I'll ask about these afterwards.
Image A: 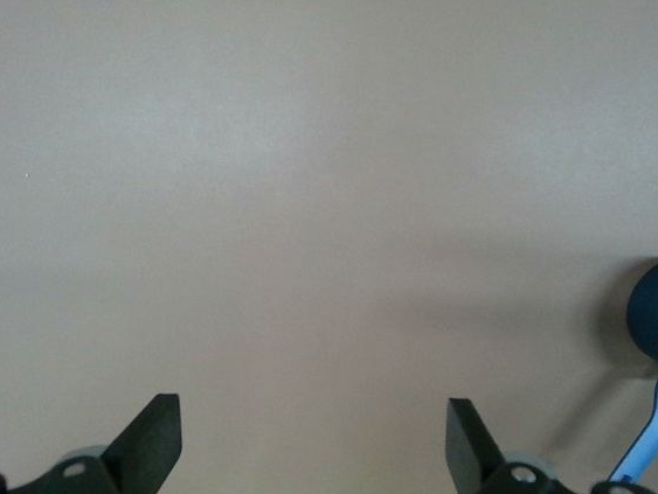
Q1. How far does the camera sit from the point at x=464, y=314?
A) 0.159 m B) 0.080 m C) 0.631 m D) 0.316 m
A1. C) 0.631 m

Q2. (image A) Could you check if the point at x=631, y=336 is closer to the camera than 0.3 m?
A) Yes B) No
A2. B) No

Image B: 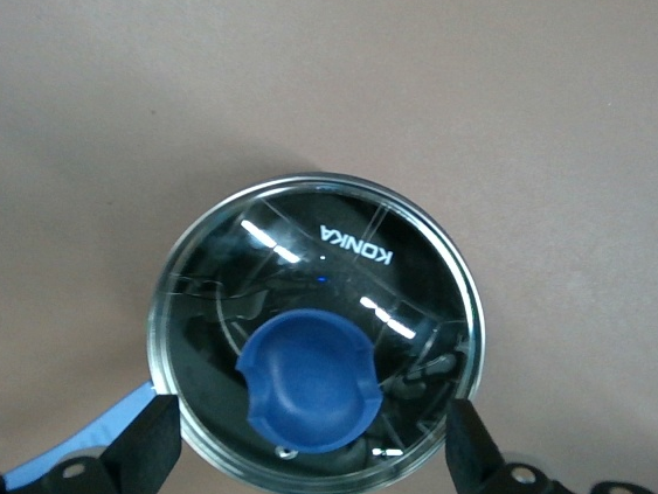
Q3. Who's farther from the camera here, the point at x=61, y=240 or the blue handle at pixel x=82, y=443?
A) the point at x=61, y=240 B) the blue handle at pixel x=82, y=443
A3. A) the point at x=61, y=240

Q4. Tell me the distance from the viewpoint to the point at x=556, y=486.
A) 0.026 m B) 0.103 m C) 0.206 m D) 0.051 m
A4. B) 0.103 m

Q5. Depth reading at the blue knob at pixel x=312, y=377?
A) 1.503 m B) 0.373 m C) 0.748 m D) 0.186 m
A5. D) 0.186 m

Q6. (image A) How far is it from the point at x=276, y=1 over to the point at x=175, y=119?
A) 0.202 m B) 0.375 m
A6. A) 0.202 m

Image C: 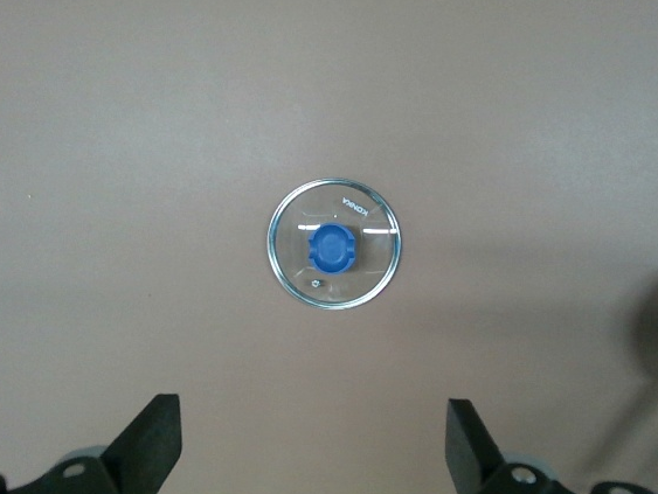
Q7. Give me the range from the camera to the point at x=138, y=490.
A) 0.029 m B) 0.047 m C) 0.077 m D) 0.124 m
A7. D) 0.124 m

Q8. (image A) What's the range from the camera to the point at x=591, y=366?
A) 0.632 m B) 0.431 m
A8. A) 0.632 m

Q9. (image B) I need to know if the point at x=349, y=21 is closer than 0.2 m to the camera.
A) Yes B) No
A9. B) No

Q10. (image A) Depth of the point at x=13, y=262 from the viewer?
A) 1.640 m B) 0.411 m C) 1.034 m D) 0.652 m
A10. D) 0.652 m

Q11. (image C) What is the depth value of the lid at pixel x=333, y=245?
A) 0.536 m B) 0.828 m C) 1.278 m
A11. A) 0.536 m

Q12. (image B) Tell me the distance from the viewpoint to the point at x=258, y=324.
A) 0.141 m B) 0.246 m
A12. B) 0.246 m

